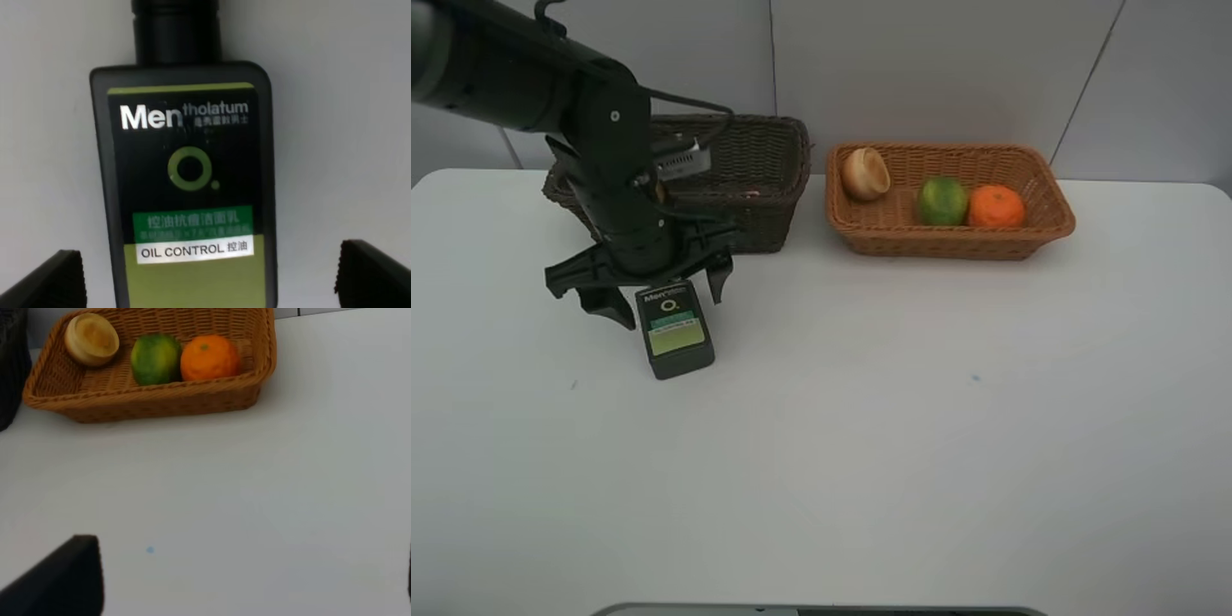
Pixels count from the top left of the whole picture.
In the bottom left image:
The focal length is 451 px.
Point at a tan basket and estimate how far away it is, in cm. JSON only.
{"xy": [151, 402], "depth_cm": 52.7}
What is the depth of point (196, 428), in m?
0.55
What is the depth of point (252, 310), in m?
0.62
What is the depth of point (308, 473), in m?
0.48
